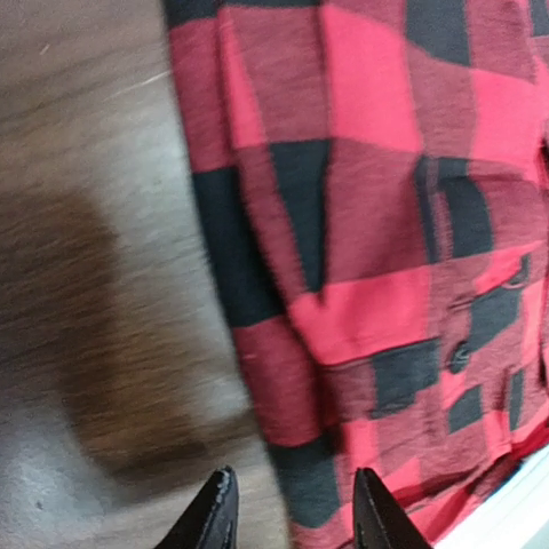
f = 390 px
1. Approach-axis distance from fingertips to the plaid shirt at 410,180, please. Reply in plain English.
The fingertips would draw even with the plaid shirt at 410,180 after a forward move of 47 millimeters.
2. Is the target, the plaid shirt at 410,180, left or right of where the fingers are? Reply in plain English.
Horizontally, the plaid shirt at 410,180 is offset from the gripper to the right.
